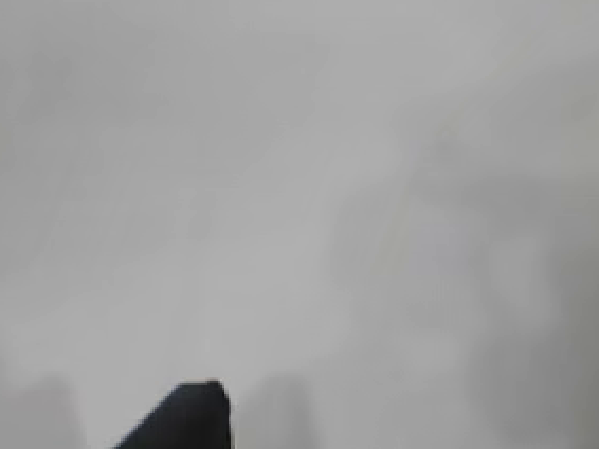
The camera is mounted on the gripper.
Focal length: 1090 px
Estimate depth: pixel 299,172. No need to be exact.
Depth: 0.27 metres.

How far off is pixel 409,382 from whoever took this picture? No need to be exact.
0.26 metres from the camera.

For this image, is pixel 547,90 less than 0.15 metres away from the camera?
no

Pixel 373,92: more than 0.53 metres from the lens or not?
no

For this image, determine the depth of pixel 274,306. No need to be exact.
0.26 metres.

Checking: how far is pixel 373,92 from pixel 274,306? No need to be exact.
Straight line: 0.06 metres.

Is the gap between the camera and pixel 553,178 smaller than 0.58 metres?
yes

